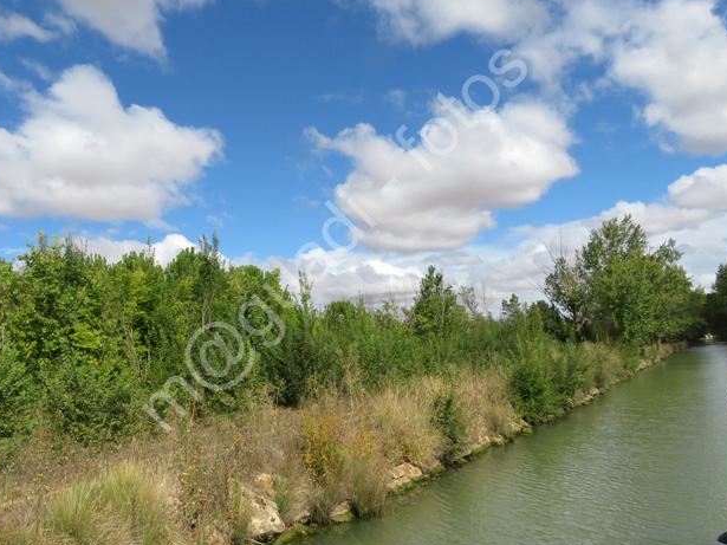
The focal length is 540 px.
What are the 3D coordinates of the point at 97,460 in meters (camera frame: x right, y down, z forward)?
(-3.48, 2.46, 6.97)

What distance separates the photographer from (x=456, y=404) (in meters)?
12.1

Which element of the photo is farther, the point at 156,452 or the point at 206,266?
the point at 206,266

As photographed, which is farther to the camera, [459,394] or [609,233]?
[609,233]

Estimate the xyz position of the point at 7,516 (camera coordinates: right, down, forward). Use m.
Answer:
(-3.43, 2.35, 5.11)

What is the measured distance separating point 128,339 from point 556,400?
1268 cm

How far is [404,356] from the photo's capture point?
50.4 ft

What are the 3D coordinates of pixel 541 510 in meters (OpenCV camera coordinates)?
(2.76, 3.70, 8.69)

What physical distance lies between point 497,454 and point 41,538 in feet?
32.8

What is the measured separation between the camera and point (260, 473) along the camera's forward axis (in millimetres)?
7861

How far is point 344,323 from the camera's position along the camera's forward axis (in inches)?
659

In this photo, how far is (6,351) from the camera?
27.1ft

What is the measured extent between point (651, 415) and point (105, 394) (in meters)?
15.9

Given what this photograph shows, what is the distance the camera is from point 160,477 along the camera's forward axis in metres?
6.46

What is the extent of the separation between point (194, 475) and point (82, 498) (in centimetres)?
153

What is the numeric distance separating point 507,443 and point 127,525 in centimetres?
1036

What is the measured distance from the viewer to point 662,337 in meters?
53.6

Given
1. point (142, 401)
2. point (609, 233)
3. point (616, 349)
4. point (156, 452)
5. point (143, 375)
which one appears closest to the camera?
point (156, 452)

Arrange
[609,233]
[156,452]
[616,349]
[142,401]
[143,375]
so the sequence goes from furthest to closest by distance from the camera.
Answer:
[609,233] > [616,349] > [143,375] > [142,401] > [156,452]

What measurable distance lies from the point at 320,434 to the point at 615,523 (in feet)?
14.4

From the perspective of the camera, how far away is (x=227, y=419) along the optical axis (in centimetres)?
986

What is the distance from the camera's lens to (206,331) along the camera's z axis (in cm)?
1202
